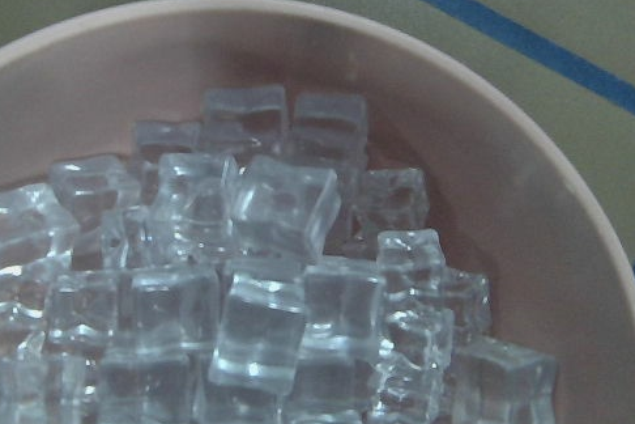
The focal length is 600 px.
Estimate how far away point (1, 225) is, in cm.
17.2
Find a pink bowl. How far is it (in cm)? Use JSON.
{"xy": [60, 93], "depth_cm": 15.0}
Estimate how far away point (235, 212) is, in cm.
16.5
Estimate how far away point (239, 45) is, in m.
0.150
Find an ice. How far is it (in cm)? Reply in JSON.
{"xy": [284, 211], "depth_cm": 16.5}
